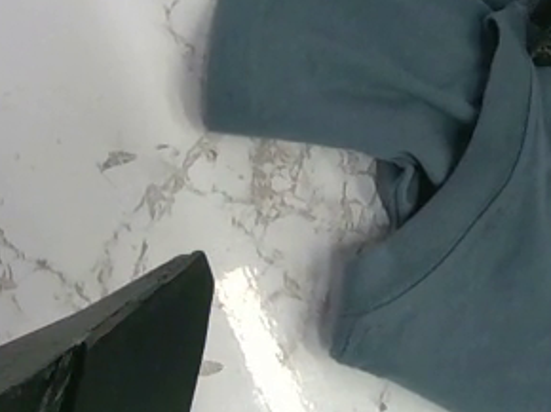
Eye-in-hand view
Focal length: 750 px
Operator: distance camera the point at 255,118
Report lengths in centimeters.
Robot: The point at 255,118 appears at a camera distance of 31.9 centimeters.
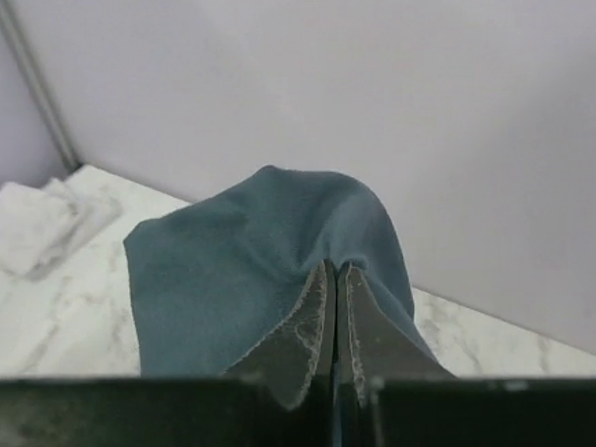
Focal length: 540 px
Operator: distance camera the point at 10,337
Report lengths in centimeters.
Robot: The point at 10,337 appears at a camera distance of 83.1 centimeters.
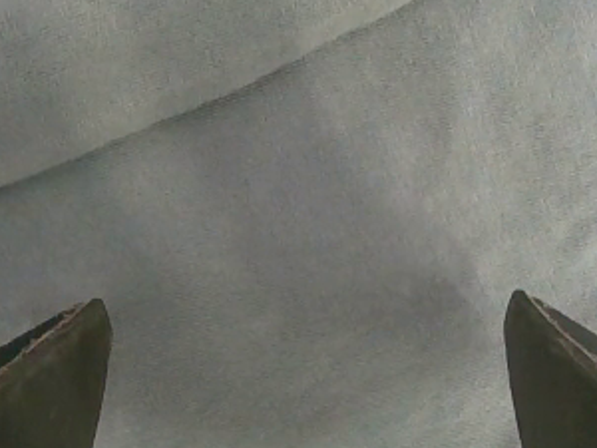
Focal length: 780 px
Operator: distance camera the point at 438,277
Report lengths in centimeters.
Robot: The point at 438,277 appears at a camera distance of 16.3 centimeters.
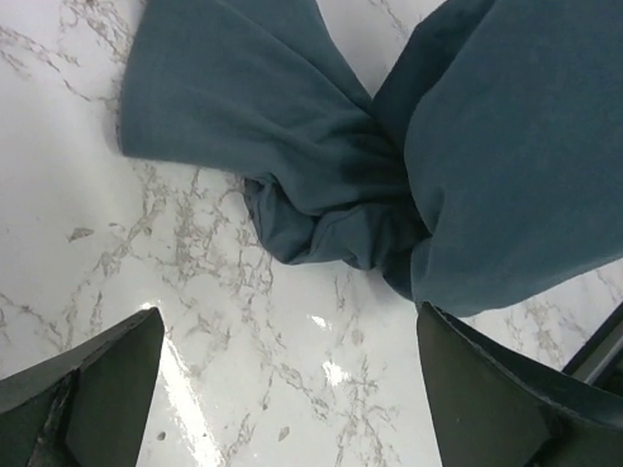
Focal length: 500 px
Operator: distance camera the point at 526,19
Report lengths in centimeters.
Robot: The point at 526,19 appears at a camera distance of 25.7 centimeters.
